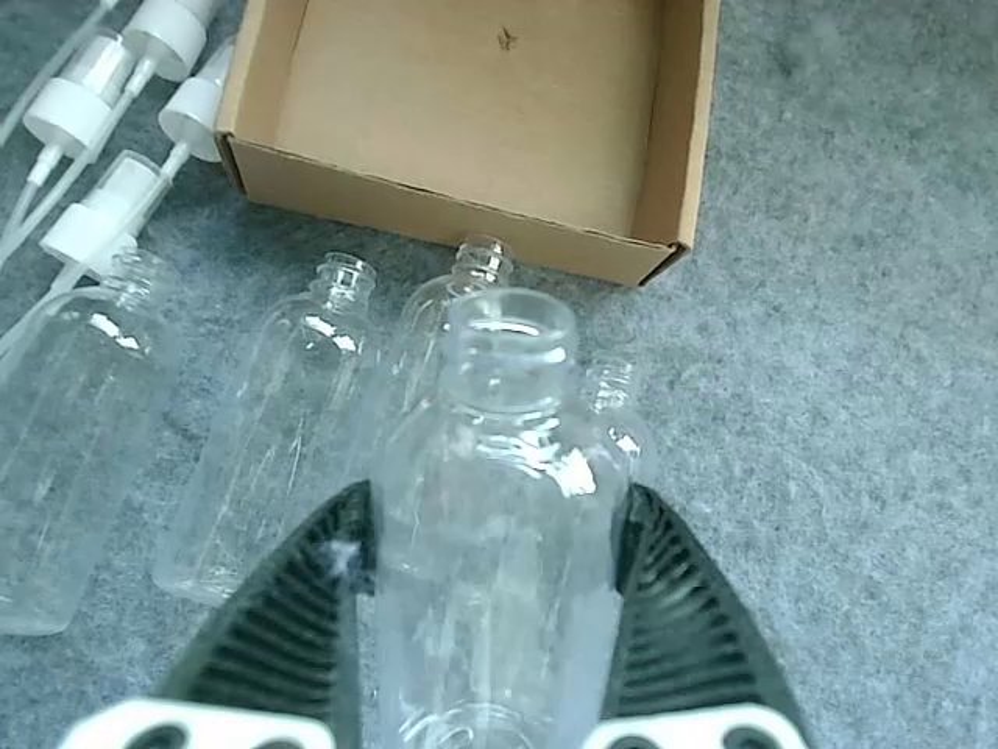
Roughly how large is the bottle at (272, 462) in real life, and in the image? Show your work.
Physical span ≈ 12.3 cm
Edges: (209, 603), (363, 263)
Apparent span = √((363 − 209)² + (603 − 263)²) = 373 px
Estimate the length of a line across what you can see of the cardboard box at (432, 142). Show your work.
Physical span ≈ 15.7 cm
Edges: (220, 142), (705, 142)
Apparent span = 705 − 220 = 485 px
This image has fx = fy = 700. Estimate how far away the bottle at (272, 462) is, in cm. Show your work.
Depth = focal length × physical span ÷ apparent span = 700 × 12.3 ÷ 373 = 23.1 cm
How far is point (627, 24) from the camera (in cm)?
29.6
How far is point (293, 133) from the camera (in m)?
0.26
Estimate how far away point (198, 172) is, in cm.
24.9
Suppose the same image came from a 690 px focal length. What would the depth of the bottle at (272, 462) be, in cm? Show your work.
Depth = focal length × physical span ÷ apparent span = 690 × 12.3 ÷ 373 = 22.8 cm
